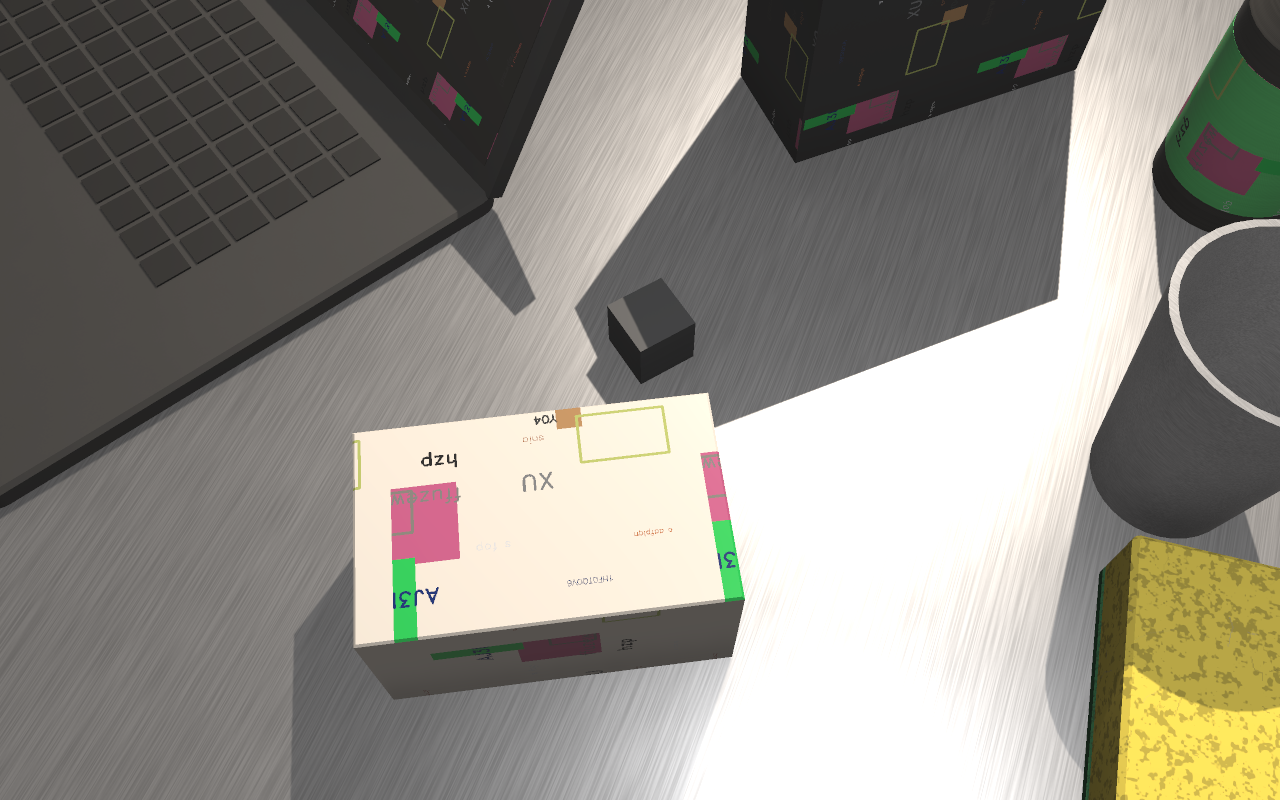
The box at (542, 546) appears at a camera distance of 37 cm.
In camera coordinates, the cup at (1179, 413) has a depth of 36 cm.
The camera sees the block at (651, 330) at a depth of 45 cm.
